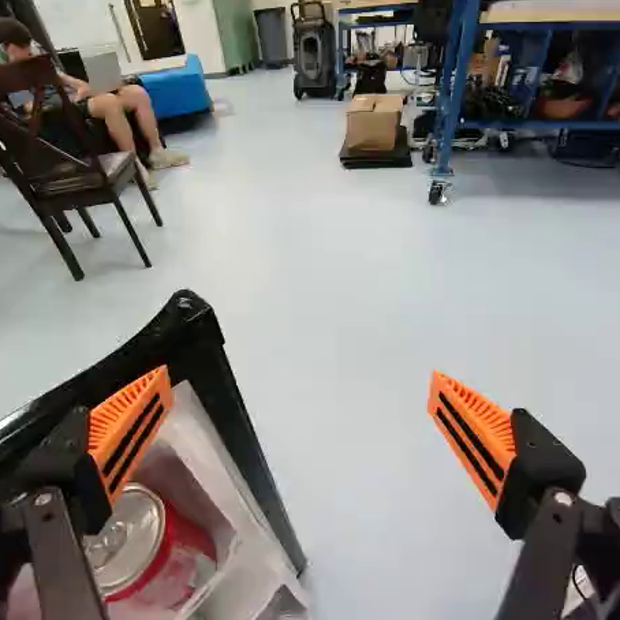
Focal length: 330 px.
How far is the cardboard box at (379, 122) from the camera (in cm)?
236.1
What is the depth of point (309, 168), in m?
2.457
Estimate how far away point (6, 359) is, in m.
1.283
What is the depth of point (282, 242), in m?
1.738
